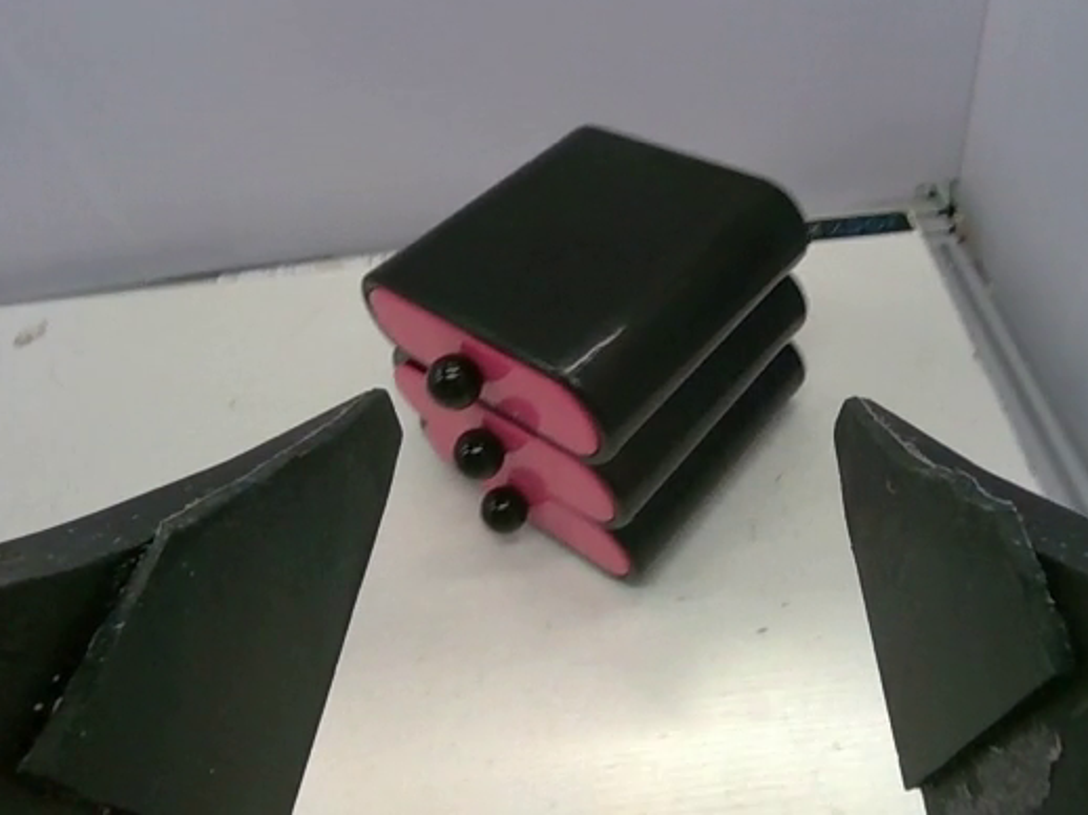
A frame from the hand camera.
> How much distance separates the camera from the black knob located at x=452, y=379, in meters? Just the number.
0.435
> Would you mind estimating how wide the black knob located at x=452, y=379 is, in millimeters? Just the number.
29
